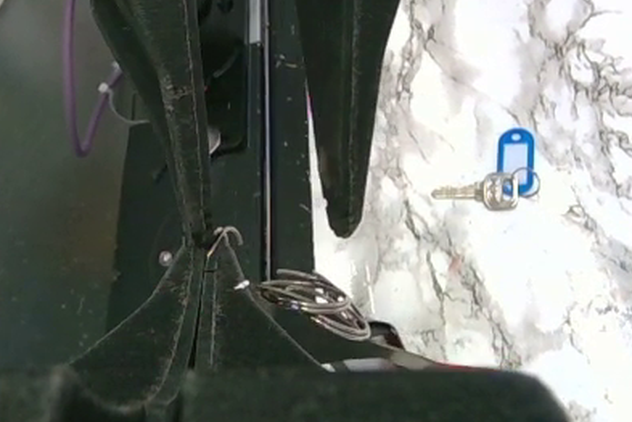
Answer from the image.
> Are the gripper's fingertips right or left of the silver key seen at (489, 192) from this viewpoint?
Left
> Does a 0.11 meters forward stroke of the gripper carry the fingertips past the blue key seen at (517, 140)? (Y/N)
N
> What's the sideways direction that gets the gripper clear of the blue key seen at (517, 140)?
Left
